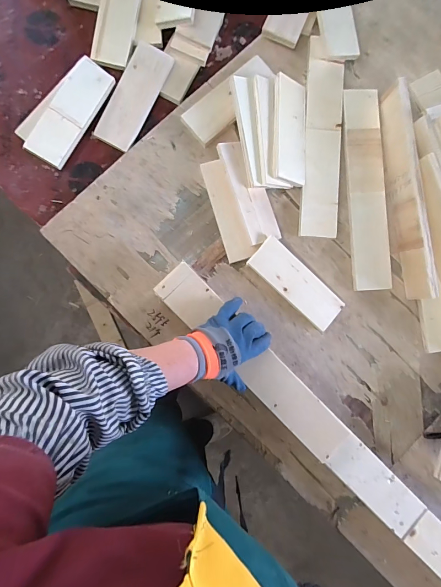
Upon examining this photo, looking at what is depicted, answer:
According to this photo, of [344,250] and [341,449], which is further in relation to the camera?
[344,250]

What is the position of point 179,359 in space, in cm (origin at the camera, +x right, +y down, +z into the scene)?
(-5.5, 9.0, 42.1)

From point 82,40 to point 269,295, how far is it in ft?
1.98

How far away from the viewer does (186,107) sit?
59.9 cm

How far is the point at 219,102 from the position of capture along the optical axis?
0.59 m

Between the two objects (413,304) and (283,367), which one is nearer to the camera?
(283,367)

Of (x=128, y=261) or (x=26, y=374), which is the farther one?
(x=128, y=261)

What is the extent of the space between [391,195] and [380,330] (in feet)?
0.90

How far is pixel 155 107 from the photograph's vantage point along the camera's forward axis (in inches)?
23.64

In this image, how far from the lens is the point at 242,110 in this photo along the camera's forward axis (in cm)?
56.9

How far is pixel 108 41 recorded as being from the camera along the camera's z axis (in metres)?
0.58

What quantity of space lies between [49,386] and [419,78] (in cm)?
85.1

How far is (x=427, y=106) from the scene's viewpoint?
0.62 metres

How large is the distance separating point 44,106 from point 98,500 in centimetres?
65.2

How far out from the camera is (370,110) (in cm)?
62.5

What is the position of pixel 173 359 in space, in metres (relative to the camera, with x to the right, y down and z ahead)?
(-0.063, 0.088, 0.416)

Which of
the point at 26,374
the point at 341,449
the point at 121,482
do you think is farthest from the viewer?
the point at 341,449

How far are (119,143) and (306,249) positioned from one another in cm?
40.8

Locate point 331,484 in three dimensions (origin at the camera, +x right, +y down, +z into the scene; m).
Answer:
(0.213, 0.369, 0.603)

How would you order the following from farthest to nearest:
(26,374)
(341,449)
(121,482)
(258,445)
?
(258,445) → (341,449) → (121,482) → (26,374)

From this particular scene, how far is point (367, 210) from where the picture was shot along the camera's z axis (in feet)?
1.99

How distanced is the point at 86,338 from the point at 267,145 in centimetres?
99.0

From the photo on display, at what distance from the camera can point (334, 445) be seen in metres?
0.53
